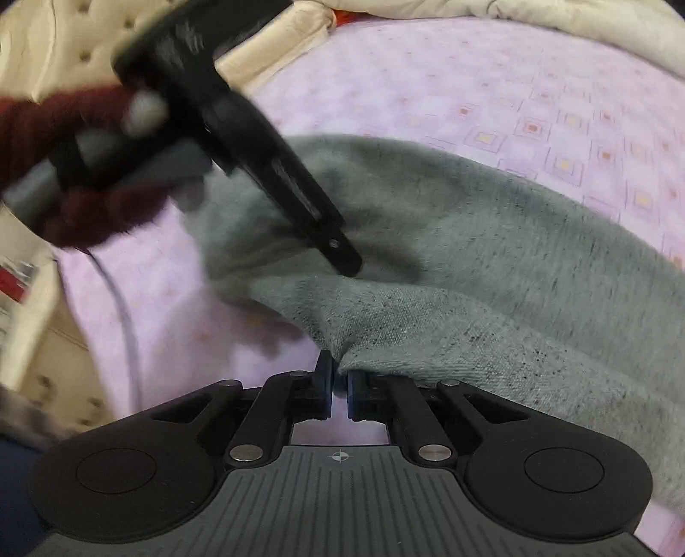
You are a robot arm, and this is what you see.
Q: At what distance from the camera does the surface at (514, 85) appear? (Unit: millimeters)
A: 276 mm
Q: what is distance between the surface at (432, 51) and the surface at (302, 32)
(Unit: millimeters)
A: 399 mm
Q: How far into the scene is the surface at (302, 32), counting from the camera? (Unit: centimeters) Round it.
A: 59 cm
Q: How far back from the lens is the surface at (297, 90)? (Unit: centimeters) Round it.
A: 44 cm
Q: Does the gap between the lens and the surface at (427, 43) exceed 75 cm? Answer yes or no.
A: no
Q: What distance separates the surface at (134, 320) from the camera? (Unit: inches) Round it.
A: 11 in
